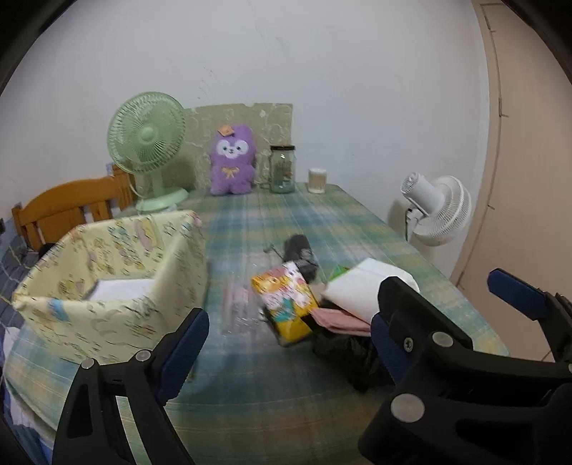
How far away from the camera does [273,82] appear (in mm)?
554

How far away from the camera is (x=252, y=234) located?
0.404m

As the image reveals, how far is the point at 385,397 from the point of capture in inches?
5.75

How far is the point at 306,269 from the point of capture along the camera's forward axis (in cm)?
26.3

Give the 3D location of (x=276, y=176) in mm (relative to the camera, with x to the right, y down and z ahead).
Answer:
(-33, -214, 614)

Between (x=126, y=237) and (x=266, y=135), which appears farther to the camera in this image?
(x=266, y=135)

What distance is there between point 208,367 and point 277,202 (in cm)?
45.5

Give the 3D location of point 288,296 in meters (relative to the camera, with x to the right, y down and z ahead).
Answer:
(0.000, 0.044, 0.208)

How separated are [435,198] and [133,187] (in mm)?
1067

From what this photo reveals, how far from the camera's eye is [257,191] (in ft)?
2.157

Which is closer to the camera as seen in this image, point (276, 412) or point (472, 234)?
point (276, 412)

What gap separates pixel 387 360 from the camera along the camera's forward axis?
0.076m

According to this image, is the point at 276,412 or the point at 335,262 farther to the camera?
the point at 335,262

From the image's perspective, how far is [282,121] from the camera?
631 millimetres

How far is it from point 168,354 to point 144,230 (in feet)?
0.689

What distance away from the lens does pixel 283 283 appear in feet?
0.708

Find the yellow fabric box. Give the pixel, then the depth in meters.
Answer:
(107,283), 0.238 meters

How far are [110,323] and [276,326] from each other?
0.141 meters
